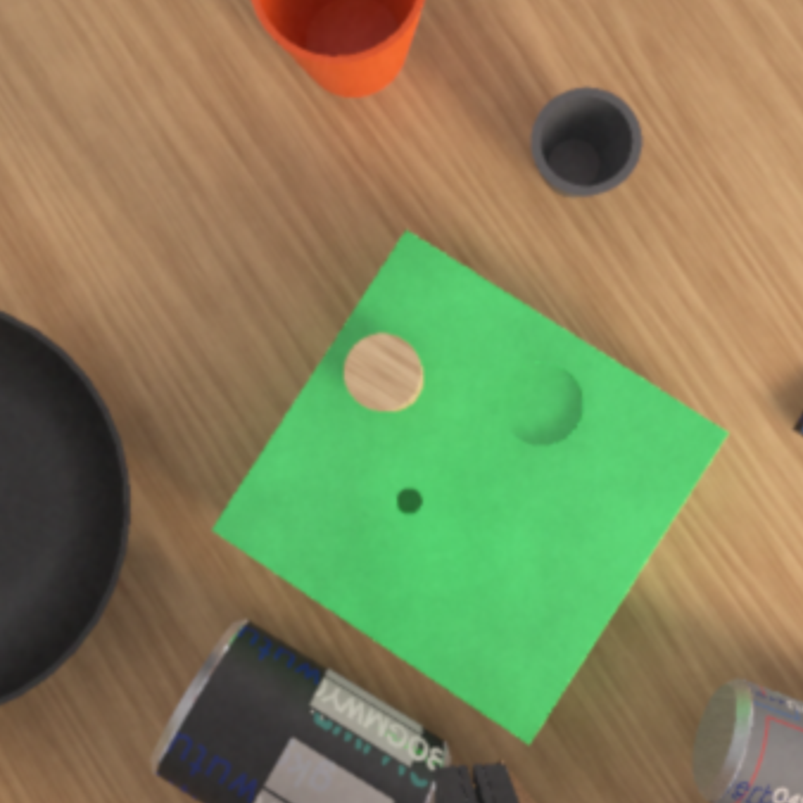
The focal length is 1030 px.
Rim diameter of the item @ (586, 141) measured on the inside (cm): 4.0
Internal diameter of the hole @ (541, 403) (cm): 3.6
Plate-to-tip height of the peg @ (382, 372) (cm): 6.0
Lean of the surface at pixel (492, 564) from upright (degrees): 90
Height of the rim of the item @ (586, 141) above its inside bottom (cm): 4.1
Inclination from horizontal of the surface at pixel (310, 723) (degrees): 39
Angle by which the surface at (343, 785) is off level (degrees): 18
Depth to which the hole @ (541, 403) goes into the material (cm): 0.3
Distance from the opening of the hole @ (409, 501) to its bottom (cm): 1.0
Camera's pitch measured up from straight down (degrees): 2
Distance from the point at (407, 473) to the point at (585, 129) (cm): 18.0
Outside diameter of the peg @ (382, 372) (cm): 2.9
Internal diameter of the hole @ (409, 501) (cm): 1.2
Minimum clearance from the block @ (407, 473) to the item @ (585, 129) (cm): 5.0
